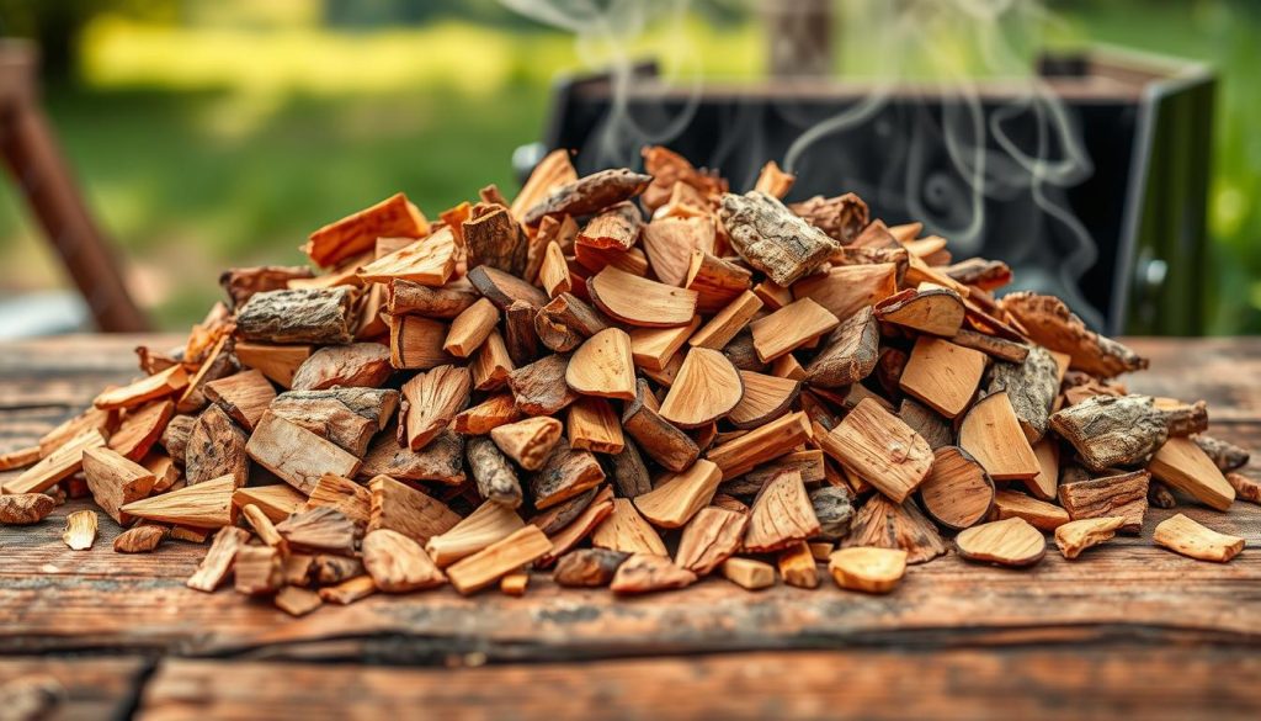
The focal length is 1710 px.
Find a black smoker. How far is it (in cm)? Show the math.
Position in the image: (932, 168)
Edge pixels: (554, 102), (1204, 208)
Apparent size = √((1204 − 554)² + (208 − 102)²) = 659 px
Physical size ≈ 49.3 cm
Distance from the camera = focal length × physical size ÷ apparent size = 1710 × 49.3 ÷ 659 = 127.9 cm
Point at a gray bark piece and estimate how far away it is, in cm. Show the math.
Position in the image: (299, 316)
Edge pixels: (238, 319), (354, 313)
Apparent size = √((354 − 238)² + (319 − 313)²) = 116 px
Physical size ≈ 5.2 cm
Distance from the camera = focal length × physical size ÷ apparent size = 1710 × 5.2 ÷ 116 = 76.7 cm
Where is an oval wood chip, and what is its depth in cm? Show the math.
Position in the image: (1003, 544)
Edge pixels: (954, 542), (1046, 544)
Apparent size = √((1046 − 954)² + (544 − 542)²) = 92 px
Physical size ≈ 3.7 cm
Distance from the camera = focal length × physical size ÷ apparent size = 1710 × 3.7 ÷ 92 = 68.8 cm
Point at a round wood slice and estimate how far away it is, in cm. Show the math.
Position in the image: (640, 300)
Edge pixels: (586, 286), (695, 313)
Apparent size = √((695 − 586)² + (313 − 286)²) = 112 px
Physical size ≈ 4.9 cm
Distance from the camera = focal length × physical size ÷ apparent size = 1710 × 4.9 ÷ 112 = 74.8 cm
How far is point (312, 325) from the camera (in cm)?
76.3
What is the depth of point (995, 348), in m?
0.778
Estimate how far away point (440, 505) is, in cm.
71.2
